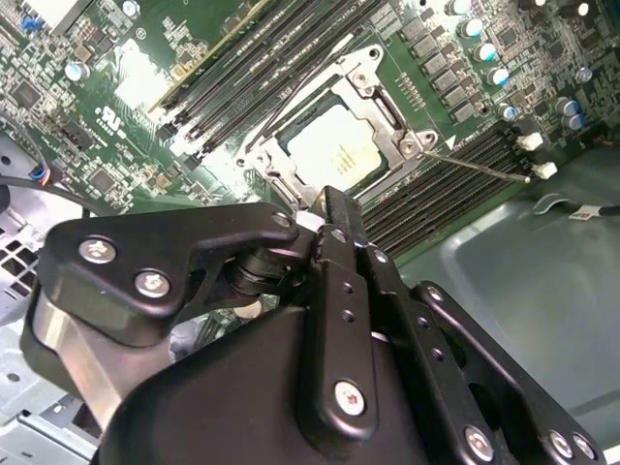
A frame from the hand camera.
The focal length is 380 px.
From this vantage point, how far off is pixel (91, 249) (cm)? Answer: Around 6.9 cm
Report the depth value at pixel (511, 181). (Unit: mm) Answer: Around 228 mm
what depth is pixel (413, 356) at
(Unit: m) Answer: Around 0.083 m
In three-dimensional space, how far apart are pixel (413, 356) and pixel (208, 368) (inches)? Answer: Around 1.7 in
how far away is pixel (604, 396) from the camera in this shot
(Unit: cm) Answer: Around 13.0 cm
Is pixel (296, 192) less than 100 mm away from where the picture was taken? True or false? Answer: False
